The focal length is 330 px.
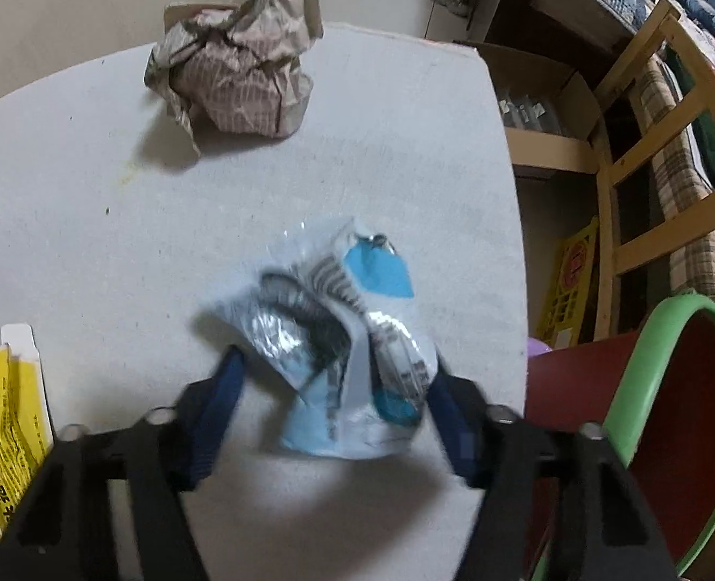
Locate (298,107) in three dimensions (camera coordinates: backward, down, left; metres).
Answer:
(-0.135, -0.085, 0.026)

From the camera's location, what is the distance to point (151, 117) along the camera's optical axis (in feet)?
0.479

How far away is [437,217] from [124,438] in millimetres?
143

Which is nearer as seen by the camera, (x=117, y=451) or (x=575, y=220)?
(x=117, y=451)

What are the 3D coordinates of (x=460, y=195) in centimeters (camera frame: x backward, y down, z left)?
(-14.8, -4.4, -5.0)

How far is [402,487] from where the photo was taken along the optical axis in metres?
0.119

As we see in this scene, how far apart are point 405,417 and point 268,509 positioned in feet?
0.243

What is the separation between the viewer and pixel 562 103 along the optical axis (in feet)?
1.707

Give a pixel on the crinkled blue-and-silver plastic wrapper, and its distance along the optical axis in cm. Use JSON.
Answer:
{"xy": [339, 348], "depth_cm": 10.0}

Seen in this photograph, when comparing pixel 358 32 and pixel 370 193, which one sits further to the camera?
pixel 358 32

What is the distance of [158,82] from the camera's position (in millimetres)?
104

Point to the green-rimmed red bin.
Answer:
[678, 412]

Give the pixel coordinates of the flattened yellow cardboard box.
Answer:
[5, 412]

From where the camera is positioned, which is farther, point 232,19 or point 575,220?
point 575,220

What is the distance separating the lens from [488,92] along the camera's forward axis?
0.541ft

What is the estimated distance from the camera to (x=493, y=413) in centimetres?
7.9

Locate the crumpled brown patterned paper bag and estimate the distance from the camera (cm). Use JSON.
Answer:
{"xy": [237, 85], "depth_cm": 11.3}

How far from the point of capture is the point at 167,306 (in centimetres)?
12.7

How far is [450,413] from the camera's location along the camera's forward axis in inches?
3.32

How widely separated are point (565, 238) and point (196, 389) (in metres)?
0.773
